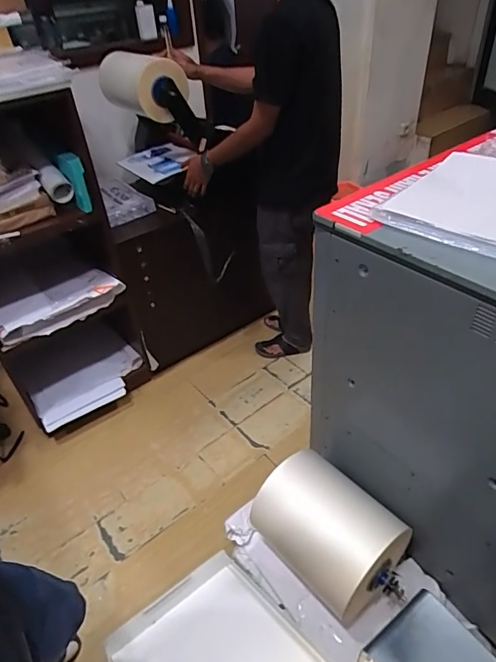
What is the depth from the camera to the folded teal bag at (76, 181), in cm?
146.9
